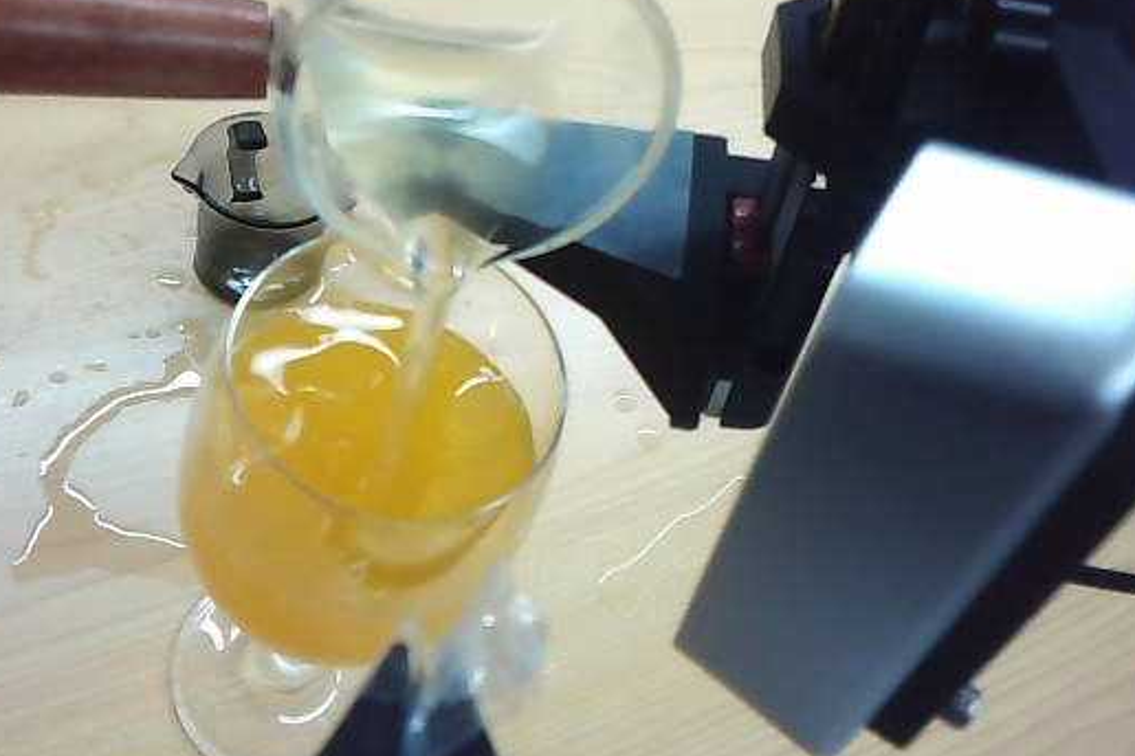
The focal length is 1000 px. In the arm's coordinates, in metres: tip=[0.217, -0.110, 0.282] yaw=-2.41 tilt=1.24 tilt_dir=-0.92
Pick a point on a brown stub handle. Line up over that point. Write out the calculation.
Brown stub handle: pixel (5, 29)
Where the gripper would land: below the picture
Gap right in the picture ≈ -0.064 m
Gap up in the picture ≈ 0.082 m
Picture right, in the arm's axes = (cos(yaw), sin(yaw)) = (cos(-2.41), sin(-2.41)) = (-0.744, -0.668)
Picture up, in the arm's axes = (-sin(yaw), cos(yaw)) = (0.668, -0.744)
Move = gap right × picture right + gap up × picture up = -0.064 × (-0.744, -0.668) + 0.082 × (0.668, -0.744) = (0.102, -0.018) m
Goal = tip + move = (0.217, -0.110) + (0.102, -0.018) = (0.319, -0.128) m
Length of the move = √(0.102² + (-0.018)²) = 0.104 m
Lined up before moving (within 0.02 m)? 0.104 ≥ 0.02, so no
